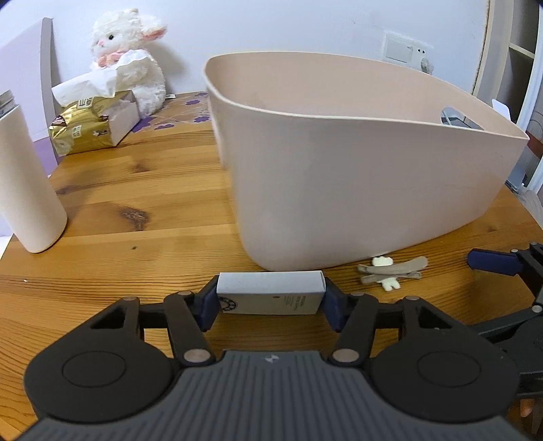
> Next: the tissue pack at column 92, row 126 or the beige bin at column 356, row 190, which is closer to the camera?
The beige bin.
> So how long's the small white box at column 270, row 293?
55 mm.
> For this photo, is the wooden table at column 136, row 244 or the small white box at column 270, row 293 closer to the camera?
The small white box.
